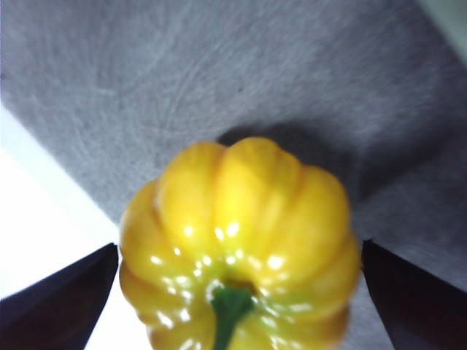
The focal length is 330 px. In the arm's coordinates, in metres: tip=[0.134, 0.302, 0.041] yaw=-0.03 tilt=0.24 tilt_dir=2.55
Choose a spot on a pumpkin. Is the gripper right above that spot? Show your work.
Pumpkin: pixel (236, 240)
Where the gripper would land: (242, 252)
Offset right in the picture: about 0.004 m
Offset up in the picture: about 0.020 m
Picture right, in the arm's axes = (cos(yaw), sin(yaw)) = (cos(-0.03), sin(-0.03)) = (1.000, -0.030)
Picture up, in the arm's axes = (-sin(yaw), cos(yaw)) = (0.030, 1.000)
Move = offset right * picture right + offset up * picture up = 0.004 * (1.000, -0.030) + 0.020 * (0.030, 1.000) = (0.005, 0.020) m
Goal = tip + move = (0.134, 0.302) + (0.005, 0.020) = (0.139, 0.322) m
Distance to move = sqrt(0.005^2 + 0.020^2) = 0.021 m
Lined up (within 0.02 m)? 0.021 >= 0.02, so no
